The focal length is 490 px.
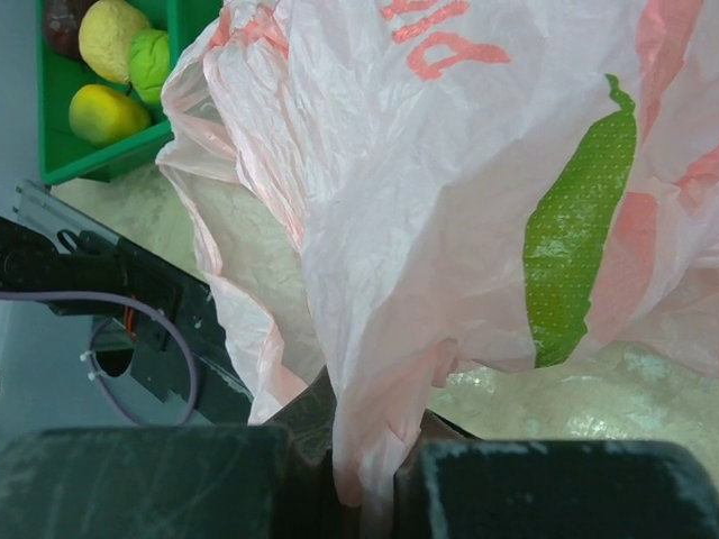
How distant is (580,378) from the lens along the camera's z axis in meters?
0.28

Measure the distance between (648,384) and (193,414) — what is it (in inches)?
14.87

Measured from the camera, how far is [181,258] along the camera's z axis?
48.6 cm

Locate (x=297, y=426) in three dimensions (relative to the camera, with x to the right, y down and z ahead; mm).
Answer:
(-11, 27, 83)

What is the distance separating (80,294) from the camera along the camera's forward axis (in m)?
0.45

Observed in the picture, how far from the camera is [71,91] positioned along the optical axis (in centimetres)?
54.8

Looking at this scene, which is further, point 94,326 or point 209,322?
point 94,326

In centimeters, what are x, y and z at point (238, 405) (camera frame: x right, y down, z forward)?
(-10.5, 11.8, 42.1)

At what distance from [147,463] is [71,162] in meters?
0.61

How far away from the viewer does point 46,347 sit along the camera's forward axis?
2.066ft

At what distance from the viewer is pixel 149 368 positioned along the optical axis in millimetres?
495

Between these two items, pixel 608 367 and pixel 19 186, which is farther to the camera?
pixel 19 186

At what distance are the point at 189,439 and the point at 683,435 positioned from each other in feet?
0.95

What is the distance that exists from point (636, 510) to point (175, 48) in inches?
17.73

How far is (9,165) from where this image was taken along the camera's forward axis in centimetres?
67.2

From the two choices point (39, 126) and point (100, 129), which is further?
point (39, 126)

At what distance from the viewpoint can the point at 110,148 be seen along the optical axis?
453 mm
